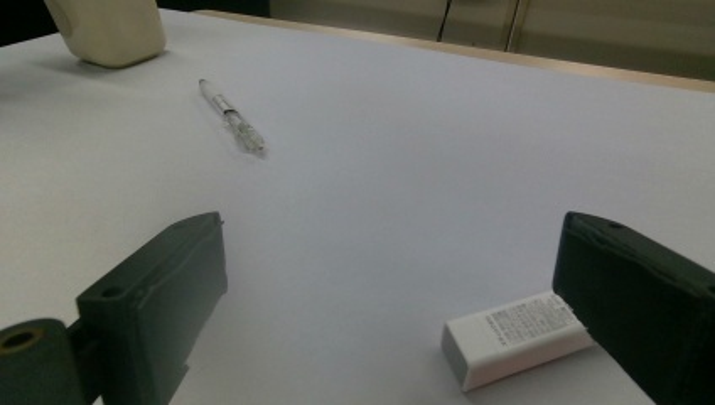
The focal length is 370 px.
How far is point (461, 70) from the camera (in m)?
0.376
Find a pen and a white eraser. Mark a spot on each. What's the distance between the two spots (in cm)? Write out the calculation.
Pen: at (241, 129), depth ~ 28.1 cm
White eraser: at (510, 338), depth ~ 12.9 cm
Difference in the image plane ~ 17.6 cm
Depth difference = 28.1 - 12.9 = 15.2 cm
Distance = sqrt(difference in the image plane**2 + depth difference**2) = sqrt(17.6**2 + 15.2**2) = 23.3 cm
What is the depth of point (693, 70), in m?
1.254
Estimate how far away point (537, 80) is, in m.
0.355
